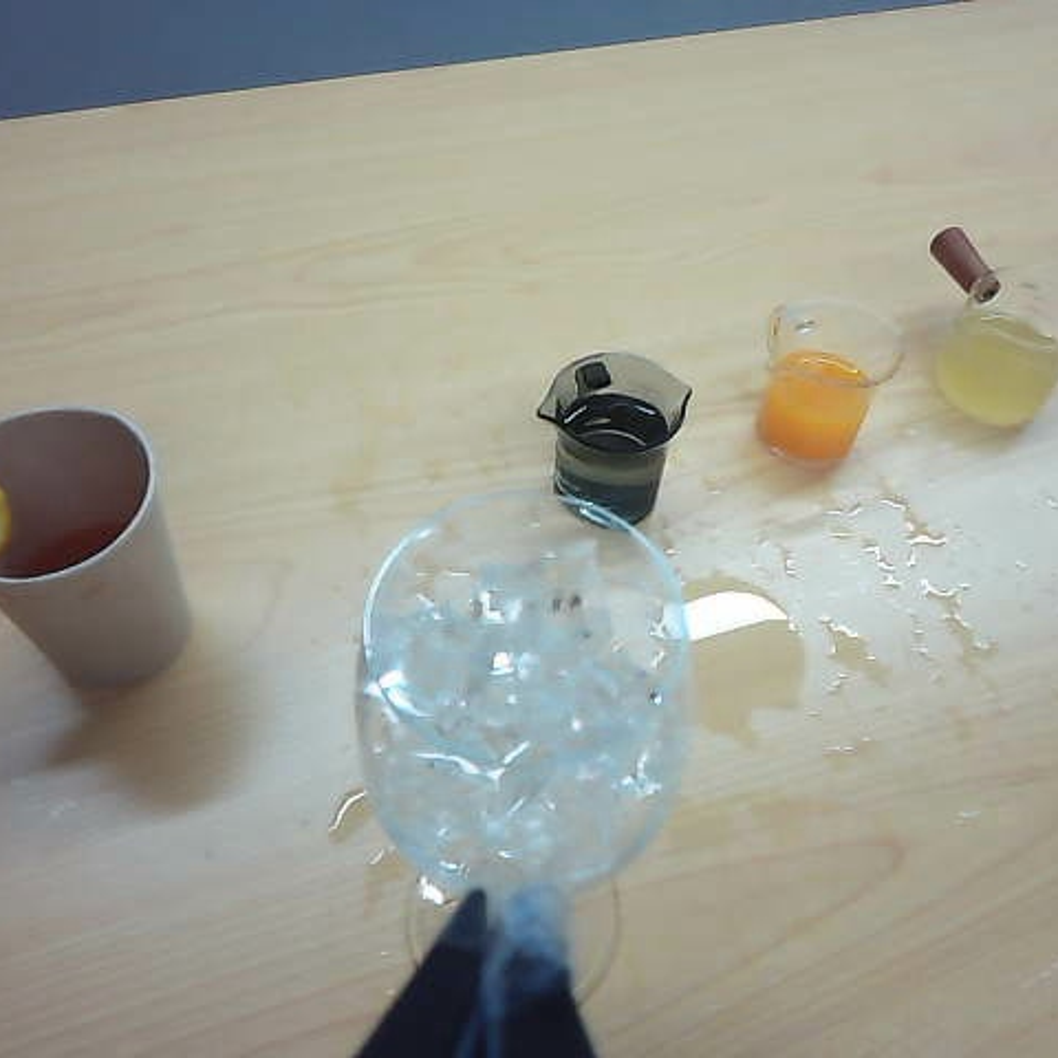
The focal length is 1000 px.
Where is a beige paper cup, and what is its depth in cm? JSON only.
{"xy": [82, 578], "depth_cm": 32.6}
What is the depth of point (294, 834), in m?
0.367
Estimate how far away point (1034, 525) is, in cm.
48.5
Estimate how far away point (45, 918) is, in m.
0.344
